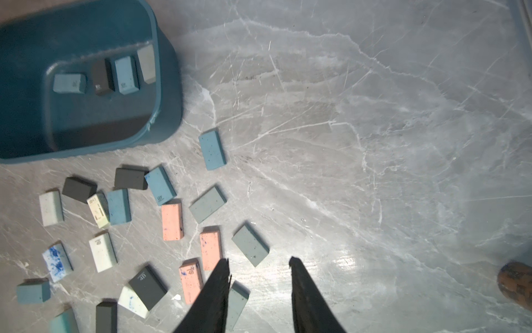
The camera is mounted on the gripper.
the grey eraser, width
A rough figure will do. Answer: 3 cm.
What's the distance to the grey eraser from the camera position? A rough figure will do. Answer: 23 cm.
